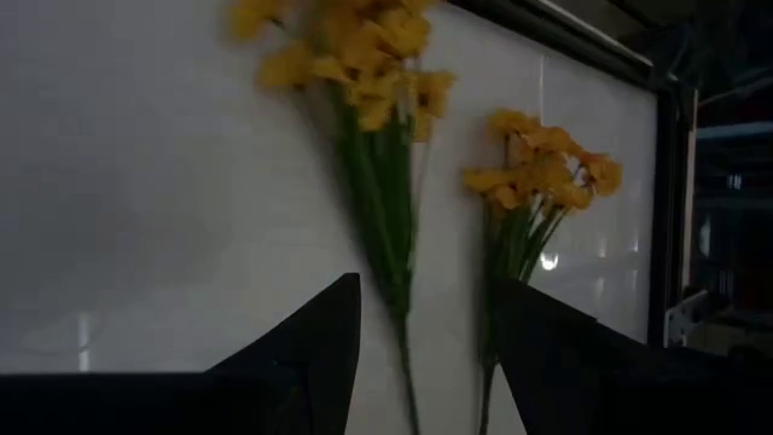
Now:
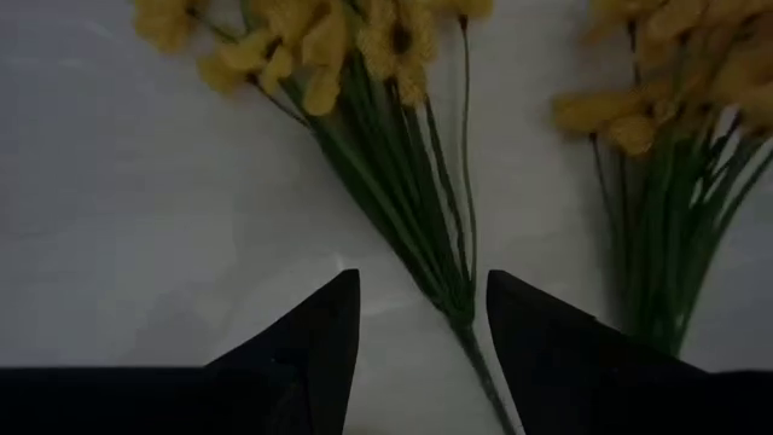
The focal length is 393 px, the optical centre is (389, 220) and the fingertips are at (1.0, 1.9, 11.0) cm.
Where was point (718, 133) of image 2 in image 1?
[534, 207]
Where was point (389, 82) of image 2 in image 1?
[405, 123]
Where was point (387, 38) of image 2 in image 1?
[416, 95]
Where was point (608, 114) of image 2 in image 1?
[495, 182]
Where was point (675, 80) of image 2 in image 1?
[529, 172]
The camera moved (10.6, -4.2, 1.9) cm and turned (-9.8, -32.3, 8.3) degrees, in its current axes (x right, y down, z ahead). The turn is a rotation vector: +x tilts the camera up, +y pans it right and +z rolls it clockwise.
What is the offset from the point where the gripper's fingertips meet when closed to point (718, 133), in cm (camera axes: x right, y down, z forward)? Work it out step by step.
Same point in image 1: (534, 207)
Lens distortion: small
Without the rotation = (534, 207) rotated by (9.8, 32.3, -8.3) degrees = (902, 54)
Disparity in x = 902 − 718 = 184 px
Pixels from centre = 902 − 389 = 513 px
Depth = (focal length × move right − pixels from centre × move ahead) ÷ disparity = (393 × 10.6 − 513 × 1.9) ÷ 184 = (4165.8 − 974.7) ÷ 184 = 3191.1 ÷ 184 = 17.3 cm
Right of the camera ≈ 14.7 cm
Down from the camera ≈ -3.9 cm
Offset = (right, down, depth) − fingertips = (14.7, -3.9, 17.3) − (1.0, 1.9, 11.0) = (13.7, -5.8, 6.3) cm
Between the fingers? no
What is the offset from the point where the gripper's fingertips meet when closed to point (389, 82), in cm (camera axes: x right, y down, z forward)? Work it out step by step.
Same point in image 1: (405, 123)
Lens distortion: small
Without the rotation = (405, 123) rotated by (9.8, 32.3, -8.3) degrees = (644, -4)
Disparity in x = 644 − 389 = 255 px
Pixels from centre = 644 − 389 = 255 px
Depth = (focal length × move right − pixels from centre × move ahead) ÷ disparity = (393 × 10.6 − 255 × 1.9) ÷ 255 = (4165.8 − 484.5) ÷ 255 = 3681.3 ÷ 255 = 14.4 cm
Right of the camera = (x − centre x) × depth ÷ focal length = (389 − 389) × 14.4 ÷ 393 = 0.0 cm
Down from the camera = (y − centre y) × depth ÷ focal length = (82 − 220) × 14.4 ÷ 393 = -5.1 cm
Offset = (right, down, depth) − fingertips = (0.0, -5.1, 14.4) − (1.0, 1.9, 11.0) = (-1.0, -7.0, 3.4) cm
Between the fingers? no
